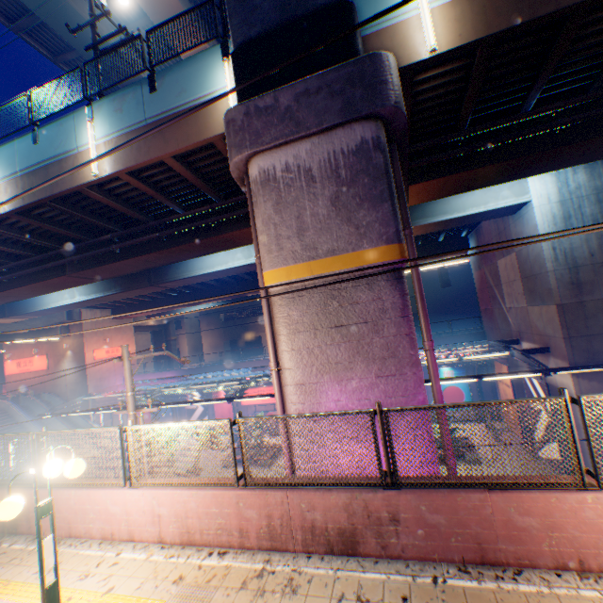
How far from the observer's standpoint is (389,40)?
23.5 feet

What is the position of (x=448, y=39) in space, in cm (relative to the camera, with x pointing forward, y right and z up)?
(680, 332, 592)

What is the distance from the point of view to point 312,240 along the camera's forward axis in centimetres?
675

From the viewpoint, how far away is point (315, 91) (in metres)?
6.78

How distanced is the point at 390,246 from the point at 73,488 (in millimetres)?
8473

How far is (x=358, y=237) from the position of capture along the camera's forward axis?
6.46 metres

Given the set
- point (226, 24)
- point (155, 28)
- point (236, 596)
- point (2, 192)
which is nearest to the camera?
point (236, 596)

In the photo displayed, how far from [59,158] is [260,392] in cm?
2435

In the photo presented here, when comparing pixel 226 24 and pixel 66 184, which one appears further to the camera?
pixel 66 184

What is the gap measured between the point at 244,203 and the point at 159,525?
10.3m

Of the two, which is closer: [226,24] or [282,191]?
[282,191]

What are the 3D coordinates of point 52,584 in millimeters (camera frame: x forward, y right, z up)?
(4414, -3648, -4145)

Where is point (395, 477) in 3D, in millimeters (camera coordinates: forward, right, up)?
(4562, 1419, -2659)

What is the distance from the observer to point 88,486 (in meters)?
6.18

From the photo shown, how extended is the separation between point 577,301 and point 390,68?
13138 mm

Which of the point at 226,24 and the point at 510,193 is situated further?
the point at 510,193

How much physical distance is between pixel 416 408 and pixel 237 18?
32.3ft

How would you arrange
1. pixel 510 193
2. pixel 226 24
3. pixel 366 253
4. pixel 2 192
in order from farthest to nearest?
pixel 510 193 > pixel 2 192 > pixel 226 24 > pixel 366 253

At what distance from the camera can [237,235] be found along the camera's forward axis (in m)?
12.5

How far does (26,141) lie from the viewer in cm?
1062

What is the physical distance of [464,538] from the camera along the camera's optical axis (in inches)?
168

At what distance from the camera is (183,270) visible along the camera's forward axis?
1912 centimetres

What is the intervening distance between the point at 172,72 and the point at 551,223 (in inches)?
633
